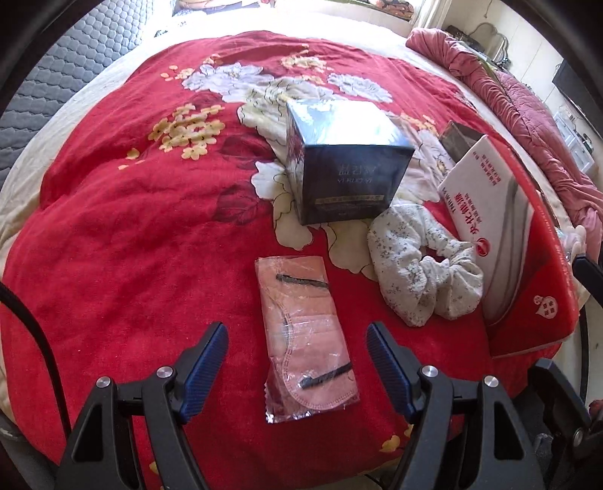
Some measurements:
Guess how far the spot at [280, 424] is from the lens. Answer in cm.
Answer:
10.8 cm
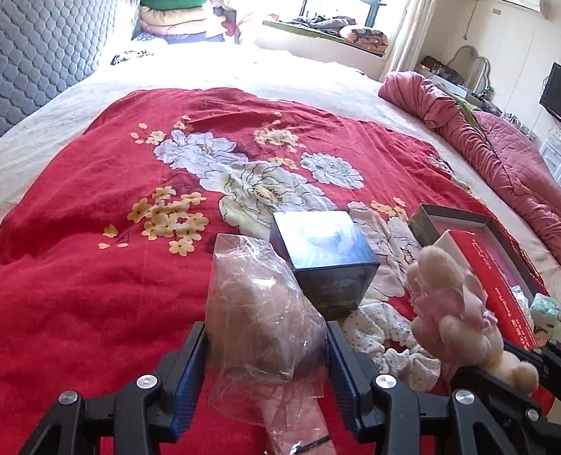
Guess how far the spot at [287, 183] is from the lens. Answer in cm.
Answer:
38.2 cm
